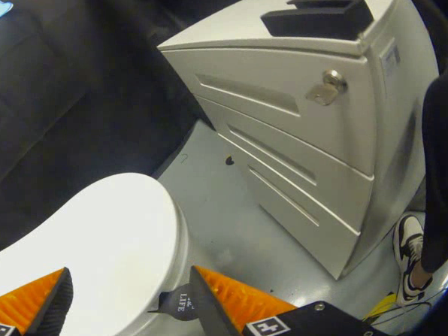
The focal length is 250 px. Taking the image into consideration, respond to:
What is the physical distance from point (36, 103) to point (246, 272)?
0.960 meters

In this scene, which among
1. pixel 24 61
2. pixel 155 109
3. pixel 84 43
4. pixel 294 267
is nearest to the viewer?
pixel 294 267

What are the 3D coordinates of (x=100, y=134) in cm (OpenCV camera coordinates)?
(-50.6, -16.7, 92.2)

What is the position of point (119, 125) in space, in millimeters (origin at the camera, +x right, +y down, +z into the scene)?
(-440, -216, 971)

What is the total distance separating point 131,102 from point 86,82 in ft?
0.742

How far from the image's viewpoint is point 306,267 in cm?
49.8

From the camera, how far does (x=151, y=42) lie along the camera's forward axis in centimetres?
94.4

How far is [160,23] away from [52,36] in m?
0.465

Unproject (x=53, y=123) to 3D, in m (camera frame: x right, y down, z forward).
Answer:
(-0.642, -0.208, 0.771)

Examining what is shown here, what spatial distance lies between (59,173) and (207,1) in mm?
984

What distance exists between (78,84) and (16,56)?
29.8cm

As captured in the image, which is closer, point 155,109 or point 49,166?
point 49,166

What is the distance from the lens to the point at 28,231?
0.800 m

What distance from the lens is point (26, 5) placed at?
53.3 centimetres

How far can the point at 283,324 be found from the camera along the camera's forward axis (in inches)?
2.96

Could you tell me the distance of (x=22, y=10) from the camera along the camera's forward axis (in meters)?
0.531

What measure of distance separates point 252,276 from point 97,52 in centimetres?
105.3

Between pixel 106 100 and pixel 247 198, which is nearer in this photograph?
pixel 247 198

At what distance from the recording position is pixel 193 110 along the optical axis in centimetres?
125.2

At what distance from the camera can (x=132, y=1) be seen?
775 millimetres

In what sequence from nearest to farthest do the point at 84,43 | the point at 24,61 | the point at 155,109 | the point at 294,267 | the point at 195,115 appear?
1. the point at 294,267
2. the point at 24,61
3. the point at 84,43
4. the point at 155,109
5. the point at 195,115

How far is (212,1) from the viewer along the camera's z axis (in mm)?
686

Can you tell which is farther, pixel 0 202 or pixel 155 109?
pixel 155 109
